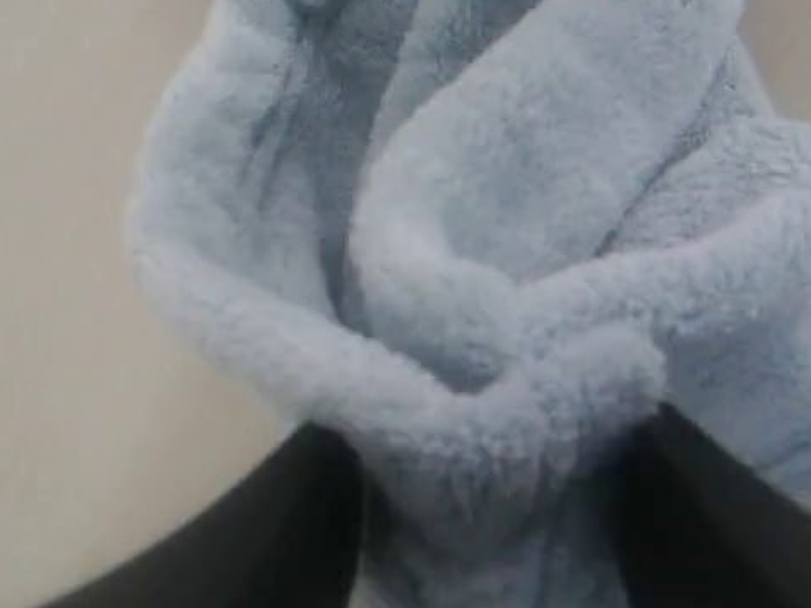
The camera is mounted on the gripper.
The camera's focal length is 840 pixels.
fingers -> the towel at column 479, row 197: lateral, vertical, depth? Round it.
left: 0.00m; up: 0.03m; forward: 0.03m
